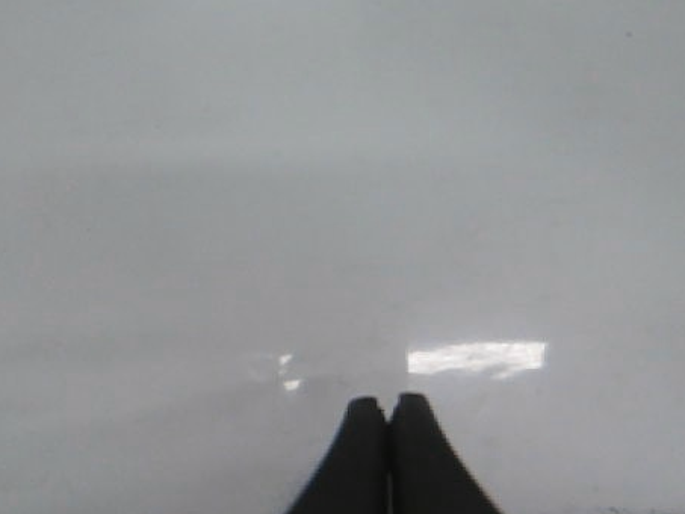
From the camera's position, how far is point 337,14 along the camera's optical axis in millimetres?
177

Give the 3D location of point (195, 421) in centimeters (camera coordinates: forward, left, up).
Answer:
(17.1, 3.3, -3.7)

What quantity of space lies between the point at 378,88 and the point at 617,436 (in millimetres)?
98

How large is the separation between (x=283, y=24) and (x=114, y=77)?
42 mm

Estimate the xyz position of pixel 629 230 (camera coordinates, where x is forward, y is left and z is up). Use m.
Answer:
(0.172, -0.068, 0.006)

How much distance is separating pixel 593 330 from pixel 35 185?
0.134 meters

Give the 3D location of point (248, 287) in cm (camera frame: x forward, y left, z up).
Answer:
(17.4, 2.2, -0.7)

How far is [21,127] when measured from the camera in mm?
178

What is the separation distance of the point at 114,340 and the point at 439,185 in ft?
0.274

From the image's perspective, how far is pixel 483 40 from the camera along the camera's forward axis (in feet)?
0.578

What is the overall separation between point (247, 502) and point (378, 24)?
0.114m

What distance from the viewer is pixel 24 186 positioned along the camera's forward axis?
0.177 meters

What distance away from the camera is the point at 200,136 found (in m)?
0.177

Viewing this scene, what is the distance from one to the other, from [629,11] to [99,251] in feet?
0.453

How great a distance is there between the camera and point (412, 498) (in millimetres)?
83

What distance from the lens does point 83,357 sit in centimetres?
17.4

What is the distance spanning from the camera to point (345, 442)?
9.7 centimetres

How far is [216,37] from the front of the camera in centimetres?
17.8
